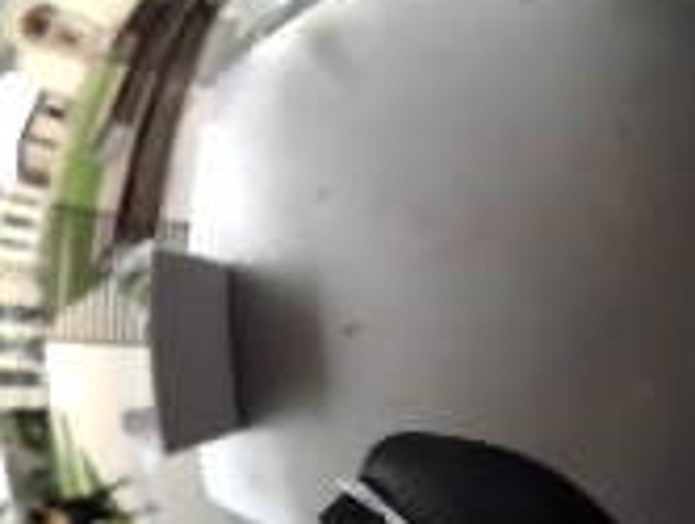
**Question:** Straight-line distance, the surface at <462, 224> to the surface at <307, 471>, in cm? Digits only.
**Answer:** 39.4

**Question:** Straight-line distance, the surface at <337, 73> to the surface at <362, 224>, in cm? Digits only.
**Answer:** 27.2

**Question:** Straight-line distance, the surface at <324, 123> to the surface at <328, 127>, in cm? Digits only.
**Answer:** 1.4

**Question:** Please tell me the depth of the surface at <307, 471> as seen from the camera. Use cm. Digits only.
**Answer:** 41.5

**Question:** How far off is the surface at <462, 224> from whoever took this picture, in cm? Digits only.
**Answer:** 33.2

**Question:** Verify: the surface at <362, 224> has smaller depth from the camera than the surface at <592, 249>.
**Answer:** Nope.

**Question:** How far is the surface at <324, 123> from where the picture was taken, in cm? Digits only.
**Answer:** 48.0

